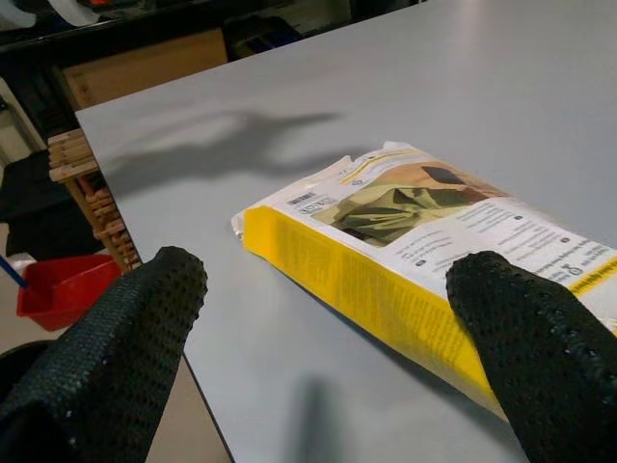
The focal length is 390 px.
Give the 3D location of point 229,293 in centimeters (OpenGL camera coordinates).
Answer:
(-4.0, -3.5, -20.3)

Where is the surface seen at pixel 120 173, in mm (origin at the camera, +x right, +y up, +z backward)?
(-156, 44, -324)

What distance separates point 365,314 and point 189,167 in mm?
210

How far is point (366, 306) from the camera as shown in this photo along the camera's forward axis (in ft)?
0.510

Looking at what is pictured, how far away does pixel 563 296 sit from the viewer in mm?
71

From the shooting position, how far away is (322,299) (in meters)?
0.180

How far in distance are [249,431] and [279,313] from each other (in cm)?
5.4

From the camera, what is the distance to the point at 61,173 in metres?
0.862

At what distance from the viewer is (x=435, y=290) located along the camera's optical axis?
12.5 centimetres

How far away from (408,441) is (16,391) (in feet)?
0.382

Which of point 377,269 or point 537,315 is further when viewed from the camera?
point 377,269

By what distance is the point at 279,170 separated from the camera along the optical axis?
0.278 m

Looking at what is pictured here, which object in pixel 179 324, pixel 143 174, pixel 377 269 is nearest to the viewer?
pixel 179 324

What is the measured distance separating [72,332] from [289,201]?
154 mm

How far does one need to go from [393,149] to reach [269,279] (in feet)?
0.366

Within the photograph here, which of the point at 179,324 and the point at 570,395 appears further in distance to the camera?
the point at 179,324

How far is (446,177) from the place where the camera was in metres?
0.196

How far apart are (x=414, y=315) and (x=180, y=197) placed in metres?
0.201

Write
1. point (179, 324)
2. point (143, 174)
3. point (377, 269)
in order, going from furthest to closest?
point (143, 174)
point (377, 269)
point (179, 324)

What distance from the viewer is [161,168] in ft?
1.044

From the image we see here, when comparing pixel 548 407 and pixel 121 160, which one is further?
pixel 121 160

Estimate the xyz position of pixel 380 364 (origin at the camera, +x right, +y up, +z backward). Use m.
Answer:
(0.029, -0.055, -0.155)

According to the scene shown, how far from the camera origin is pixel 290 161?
0.285 m
